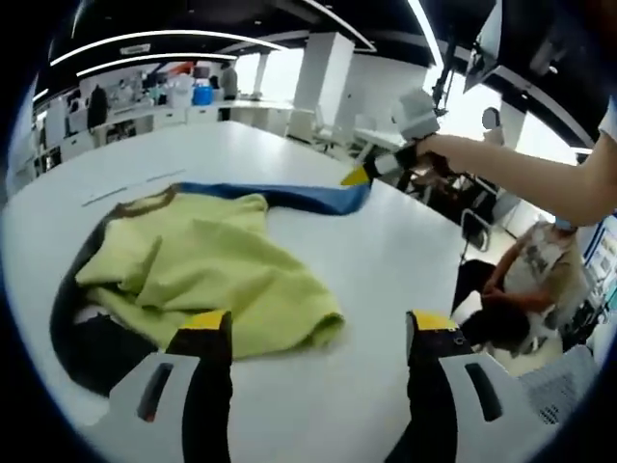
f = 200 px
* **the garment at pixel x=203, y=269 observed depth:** 16.9 centimeters.
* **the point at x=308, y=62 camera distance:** 312.4 centimeters.
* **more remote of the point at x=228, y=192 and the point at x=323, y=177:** The point at x=323, y=177.
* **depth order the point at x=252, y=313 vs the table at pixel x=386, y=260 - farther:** The table at pixel x=386, y=260.
